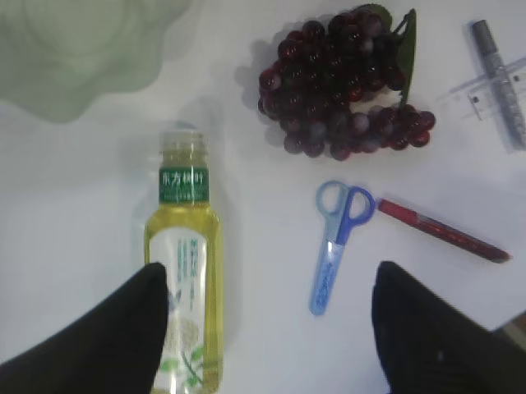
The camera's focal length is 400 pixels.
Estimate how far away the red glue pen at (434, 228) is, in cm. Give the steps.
Actual span: about 13.0 cm
Endpoints: (379, 204), (507, 260)
Span in the image = sqrt((507 - 379)^2 + (260 - 204)^2) = 140 px
Depth = focal length * actual span / span in the image = 400 * 13.0 / 140 = 37.1 cm
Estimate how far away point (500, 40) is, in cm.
39.1
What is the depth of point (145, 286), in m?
0.100
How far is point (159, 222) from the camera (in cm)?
31.4
